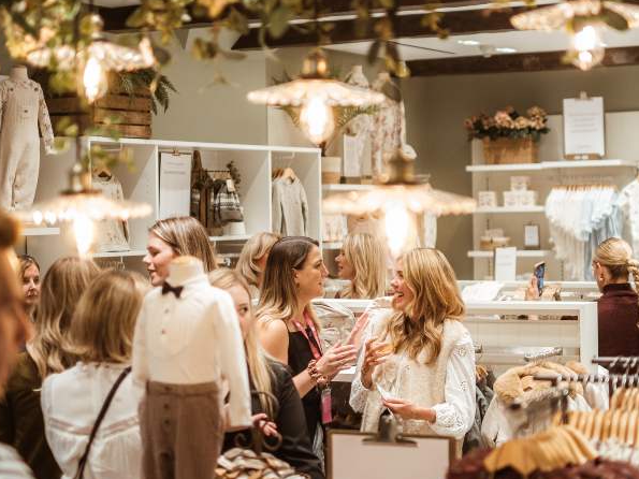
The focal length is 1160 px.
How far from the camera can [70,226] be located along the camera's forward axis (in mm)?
6897

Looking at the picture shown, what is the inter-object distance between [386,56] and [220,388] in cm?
104

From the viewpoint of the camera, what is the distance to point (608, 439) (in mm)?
2720

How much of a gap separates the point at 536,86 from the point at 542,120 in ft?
2.38

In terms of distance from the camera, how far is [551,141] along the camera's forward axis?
1220 centimetres

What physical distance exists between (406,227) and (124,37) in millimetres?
1044

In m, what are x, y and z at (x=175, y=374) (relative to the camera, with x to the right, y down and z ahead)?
(-0.32, 0.30, 2.61)

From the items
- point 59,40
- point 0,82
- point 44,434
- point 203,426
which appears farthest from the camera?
point 0,82

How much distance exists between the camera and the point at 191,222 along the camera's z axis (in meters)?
4.90

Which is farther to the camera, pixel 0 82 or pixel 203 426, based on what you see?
pixel 0 82

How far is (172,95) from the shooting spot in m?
9.01

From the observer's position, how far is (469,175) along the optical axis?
41.7 feet

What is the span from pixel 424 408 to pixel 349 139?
20.8 feet

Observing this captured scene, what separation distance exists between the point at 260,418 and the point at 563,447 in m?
1.22

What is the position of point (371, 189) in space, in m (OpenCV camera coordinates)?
(0.12, -0.11, 2.61)

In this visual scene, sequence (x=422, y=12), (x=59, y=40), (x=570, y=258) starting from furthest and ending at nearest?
(x=570, y=258)
(x=422, y=12)
(x=59, y=40)

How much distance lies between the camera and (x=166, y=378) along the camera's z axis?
8.59ft

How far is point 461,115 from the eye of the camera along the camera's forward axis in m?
12.8

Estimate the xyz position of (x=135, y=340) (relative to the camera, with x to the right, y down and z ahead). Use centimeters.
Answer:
(-42, 23, 270)

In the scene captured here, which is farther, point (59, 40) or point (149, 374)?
point (149, 374)

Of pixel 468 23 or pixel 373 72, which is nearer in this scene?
pixel 468 23

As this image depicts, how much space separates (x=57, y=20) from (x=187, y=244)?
110 inches

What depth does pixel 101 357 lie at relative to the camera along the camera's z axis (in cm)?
314
